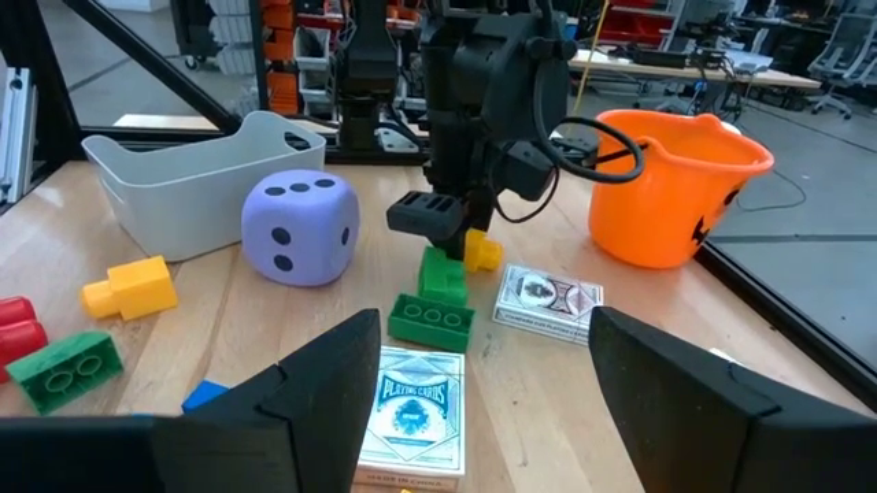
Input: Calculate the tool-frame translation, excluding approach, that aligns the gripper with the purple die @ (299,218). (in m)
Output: 0.124 m to the left, then 0.045 m down
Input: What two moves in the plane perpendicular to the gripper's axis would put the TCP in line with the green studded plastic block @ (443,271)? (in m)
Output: 0.009 m to the left, then 0.096 m down
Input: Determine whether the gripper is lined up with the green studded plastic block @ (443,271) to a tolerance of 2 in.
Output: no
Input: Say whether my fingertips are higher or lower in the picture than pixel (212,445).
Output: higher
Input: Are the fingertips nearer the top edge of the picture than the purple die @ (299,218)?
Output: no
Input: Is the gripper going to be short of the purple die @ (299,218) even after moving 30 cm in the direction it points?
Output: no
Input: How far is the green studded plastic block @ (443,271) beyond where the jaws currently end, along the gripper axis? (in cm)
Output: 25.3 cm
